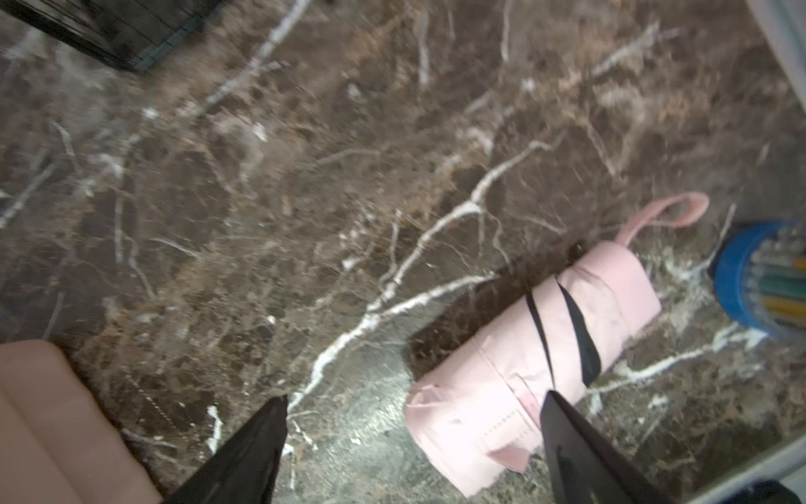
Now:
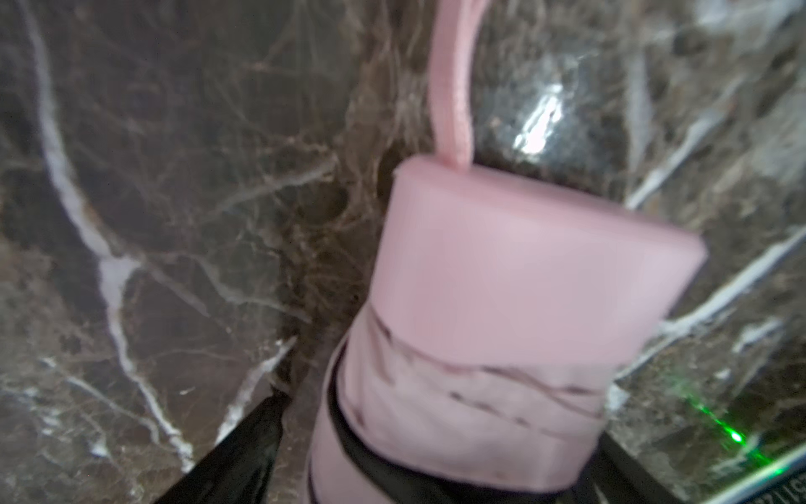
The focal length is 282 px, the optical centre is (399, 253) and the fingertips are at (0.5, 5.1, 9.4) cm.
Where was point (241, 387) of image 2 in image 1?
[454, 281]
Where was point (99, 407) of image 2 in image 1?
[385, 244]
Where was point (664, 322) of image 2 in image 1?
[628, 368]
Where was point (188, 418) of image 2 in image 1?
[413, 278]
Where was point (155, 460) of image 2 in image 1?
[364, 289]
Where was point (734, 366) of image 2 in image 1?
[646, 417]
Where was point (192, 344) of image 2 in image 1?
[460, 249]
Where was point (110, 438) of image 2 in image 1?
[364, 261]
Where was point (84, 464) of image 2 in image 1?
[327, 265]
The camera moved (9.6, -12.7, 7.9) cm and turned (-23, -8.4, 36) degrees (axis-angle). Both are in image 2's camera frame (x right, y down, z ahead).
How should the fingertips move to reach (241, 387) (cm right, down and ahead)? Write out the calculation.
In image 1: (454, 281)
Lens distortion: small
Corrected for the turn = (454, 281) rotated by (23, 8.4, -36) degrees = (471, 114)
Parallax in y = 114 - 387 = -273 px
Pixels from centre = 114 - 253 = -139 px
Depth = (focal length * move down - pixels from centre * move ahead) / parallax = (282 * (-12.7) - (-139) * 7.9) / (-273) = (-3581.4 - (-1098.1)) / (-273) = -2483.3 / (-273) = 9.1 cm
Right of the camera ≈ -5.1 cm
Down from the camera ≈ 4.0 cm
Offset = (right, down, depth) - fingertips = (-5.1, 4.0, 9.1) - (0.5, 5.1, 9.4) = (-5.6, -1.1, -0.3) cm
Would the fingertips close on that exact spot? no
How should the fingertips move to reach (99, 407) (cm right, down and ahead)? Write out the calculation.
In image 1: (385, 244)
Lens distortion: small
Corrected for the turn = (385, 244) rotated by (23, 8.4, -36) degrees = (385, 128)
Parallax in x = 385 - 99 = 286 px
Pixels from centre = 385 - 399 = -14 px
Depth = (focal length * move right - pixels from centre * move ahead) / parallax = (282 * 9.6 - (-14) * 7.9) / 286 = (2707.2 - (-110.6)) / 286 = 2817.8 / 286 = 9.9 cm
Right of the camera ≈ -10.5 cm
Down from the camera ≈ 5.0 cm
Offset = (right, down, depth) - fingertips = (-10.5, 5.0, 9.9) - (0.5, 5.1, 9.4) = (-11.0, -0.1, 0.5) cm
Would the fingertips close on that exact spot? no
